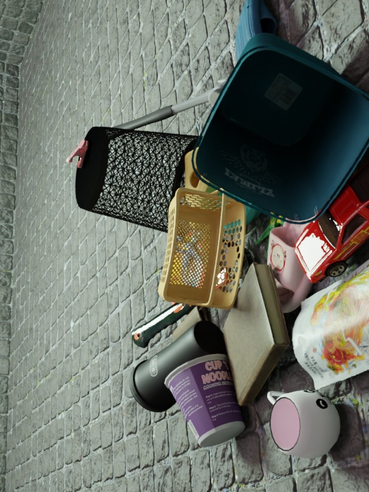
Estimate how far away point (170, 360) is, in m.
1.119
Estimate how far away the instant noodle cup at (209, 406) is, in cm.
107.8
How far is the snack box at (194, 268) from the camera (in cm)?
125.2
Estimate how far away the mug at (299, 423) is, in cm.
86.8
